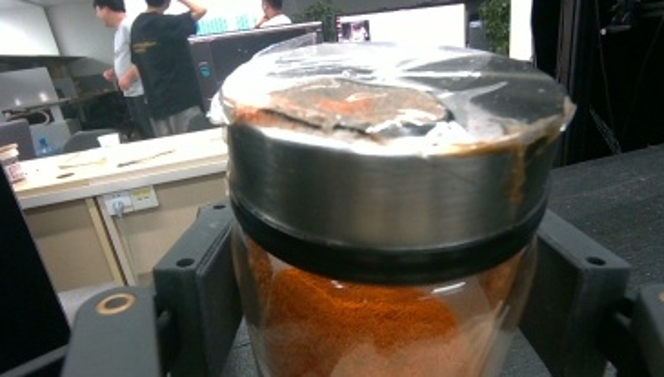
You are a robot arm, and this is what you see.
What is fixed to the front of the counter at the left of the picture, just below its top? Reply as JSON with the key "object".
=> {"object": "power outlet"}
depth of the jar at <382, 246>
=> 2 inches
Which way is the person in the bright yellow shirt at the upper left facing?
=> No shirt there is yellow; the person facing away wears black.
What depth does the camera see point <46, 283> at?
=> 41 inches
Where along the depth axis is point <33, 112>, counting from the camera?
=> 129 inches
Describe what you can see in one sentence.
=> A clear jar of orange-red powder with a metal band and a plastic-covered top sits between dark gripper jaws, with a counter and people in the background.
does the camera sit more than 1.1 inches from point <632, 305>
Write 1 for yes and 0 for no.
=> 1
